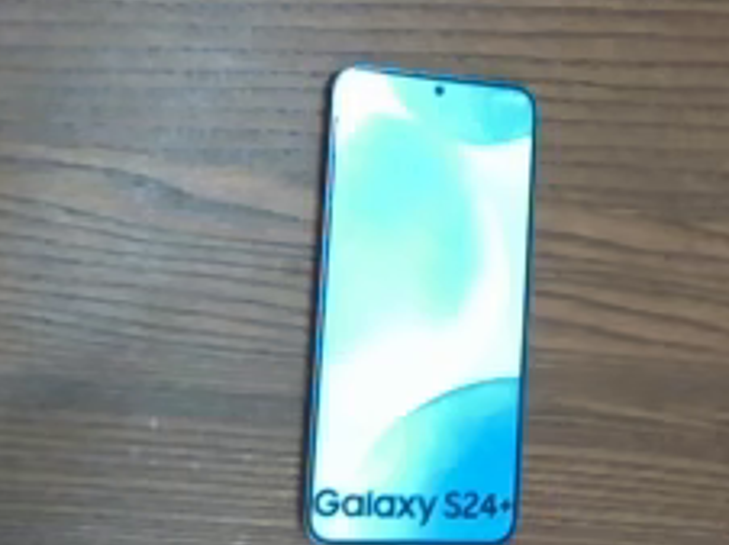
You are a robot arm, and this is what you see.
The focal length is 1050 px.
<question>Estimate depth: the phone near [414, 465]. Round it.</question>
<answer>35 cm</answer>
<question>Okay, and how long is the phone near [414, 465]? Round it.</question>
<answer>16 cm</answer>
